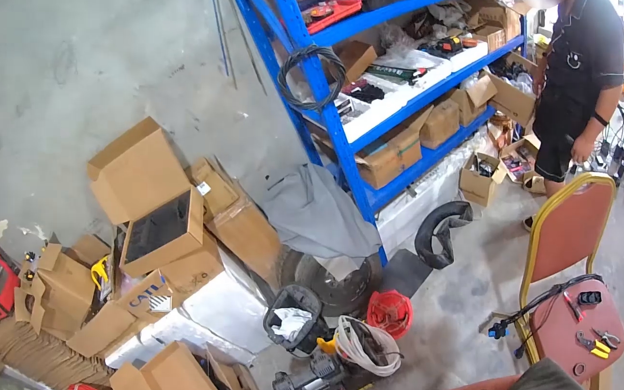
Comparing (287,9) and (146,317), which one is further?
(146,317)

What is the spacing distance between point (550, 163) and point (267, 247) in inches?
56.88

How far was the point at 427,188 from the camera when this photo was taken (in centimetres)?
156.6

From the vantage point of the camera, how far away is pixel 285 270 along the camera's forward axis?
1.428 metres

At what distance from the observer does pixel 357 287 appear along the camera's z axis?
1492mm

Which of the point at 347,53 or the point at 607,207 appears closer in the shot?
the point at 607,207

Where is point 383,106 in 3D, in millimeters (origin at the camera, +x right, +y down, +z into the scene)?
(265, -335, 1069)

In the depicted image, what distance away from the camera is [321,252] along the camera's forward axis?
1351 mm

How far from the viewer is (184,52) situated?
37.41 inches

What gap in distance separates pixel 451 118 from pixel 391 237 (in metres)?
0.733

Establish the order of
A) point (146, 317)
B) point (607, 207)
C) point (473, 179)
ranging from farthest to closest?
1. point (473, 179)
2. point (146, 317)
3. point (607, 207)

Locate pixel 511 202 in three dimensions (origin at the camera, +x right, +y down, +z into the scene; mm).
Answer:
(1237, 46, 1552)

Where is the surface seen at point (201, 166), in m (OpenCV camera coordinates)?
(-0.456, -0.117, 1.168)

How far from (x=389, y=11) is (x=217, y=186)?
37.38 inches

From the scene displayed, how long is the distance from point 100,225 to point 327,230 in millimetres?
1062

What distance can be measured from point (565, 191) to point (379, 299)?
1.023m

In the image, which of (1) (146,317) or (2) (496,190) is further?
(2) (496,190)

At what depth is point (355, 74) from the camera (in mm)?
1219

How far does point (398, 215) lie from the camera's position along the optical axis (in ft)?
5.090

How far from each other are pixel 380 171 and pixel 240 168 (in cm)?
63.9

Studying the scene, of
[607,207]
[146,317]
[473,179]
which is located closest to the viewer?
[607,207]

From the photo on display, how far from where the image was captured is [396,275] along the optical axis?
1.587 m

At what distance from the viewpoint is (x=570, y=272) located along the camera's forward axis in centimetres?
111.5
